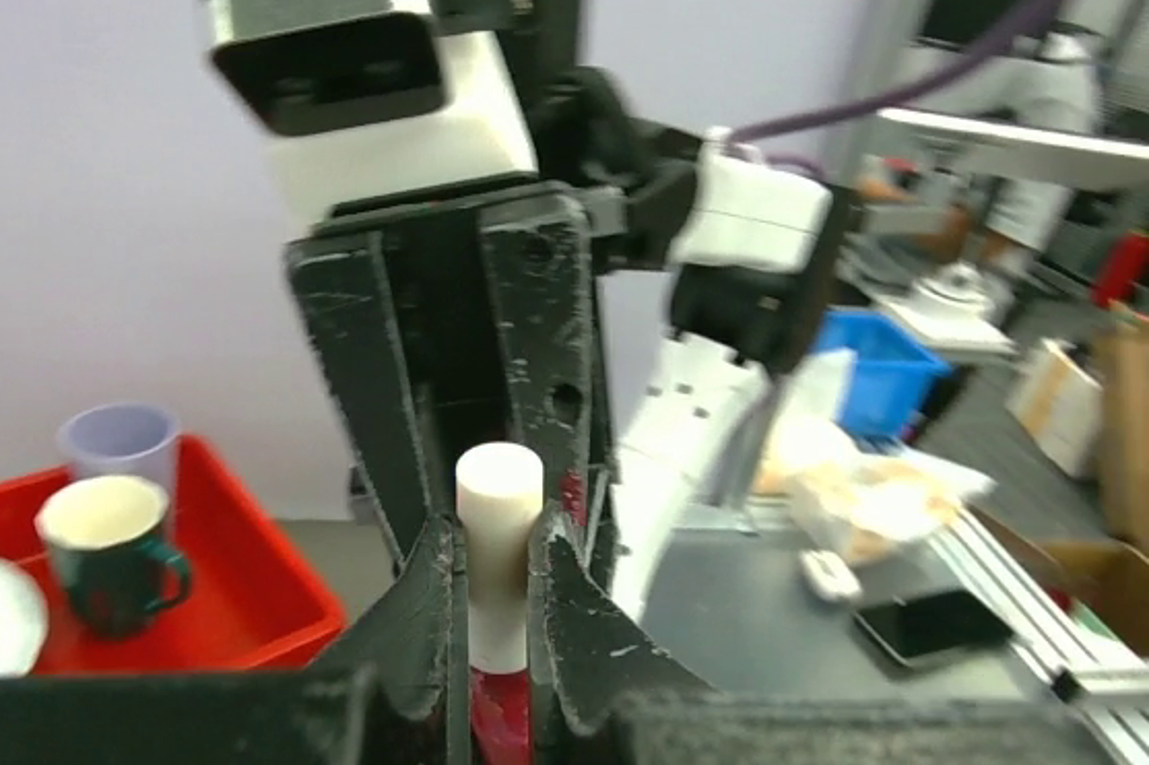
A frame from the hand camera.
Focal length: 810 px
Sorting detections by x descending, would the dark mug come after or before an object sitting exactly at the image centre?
after
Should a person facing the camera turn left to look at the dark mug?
no
